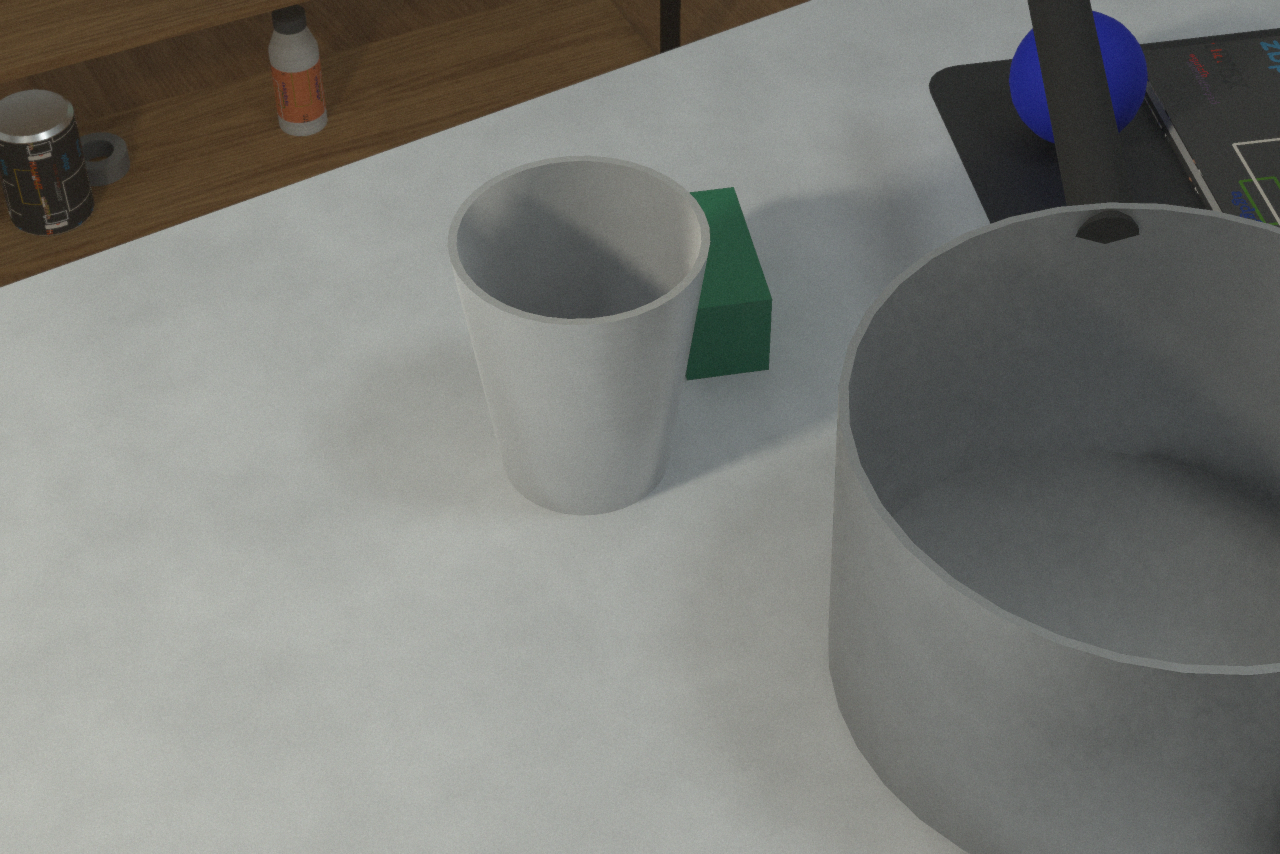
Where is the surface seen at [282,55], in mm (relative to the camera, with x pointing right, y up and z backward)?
(-321, 333, -2008)

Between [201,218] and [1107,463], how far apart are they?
0.379 metres

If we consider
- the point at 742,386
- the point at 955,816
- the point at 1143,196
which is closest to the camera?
the point at 955,816

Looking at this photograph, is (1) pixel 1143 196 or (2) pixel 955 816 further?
(1) pixel 1143 196

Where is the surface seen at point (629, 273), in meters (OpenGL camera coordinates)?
(-0.004, 0.055, -0.802)

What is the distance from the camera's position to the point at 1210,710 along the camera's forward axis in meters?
0.612

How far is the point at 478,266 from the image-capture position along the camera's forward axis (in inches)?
30.51

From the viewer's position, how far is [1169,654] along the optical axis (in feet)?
2.453

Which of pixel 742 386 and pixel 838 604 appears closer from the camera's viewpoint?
pixel 838 604

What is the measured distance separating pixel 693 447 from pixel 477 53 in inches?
54.94

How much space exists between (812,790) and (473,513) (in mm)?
167

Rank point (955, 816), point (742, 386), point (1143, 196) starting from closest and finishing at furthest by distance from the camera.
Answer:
1. point (955, 816)
2. point (742, 386)
3. point (1143, 196)

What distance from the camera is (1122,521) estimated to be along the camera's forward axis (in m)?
0.791

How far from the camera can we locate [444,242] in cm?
90.8

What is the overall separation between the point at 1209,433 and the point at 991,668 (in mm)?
205

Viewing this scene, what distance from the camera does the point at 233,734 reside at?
732 mm

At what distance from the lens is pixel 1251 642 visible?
0.751m

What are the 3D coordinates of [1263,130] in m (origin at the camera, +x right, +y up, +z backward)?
(0.262, 0.124, -0.939)

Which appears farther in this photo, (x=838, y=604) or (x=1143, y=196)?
(x=1143, y=196)

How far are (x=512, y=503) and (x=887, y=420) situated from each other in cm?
14.3

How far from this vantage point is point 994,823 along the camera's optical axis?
0.679 meters

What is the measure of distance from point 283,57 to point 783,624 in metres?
1.358

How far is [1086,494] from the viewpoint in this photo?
800mm
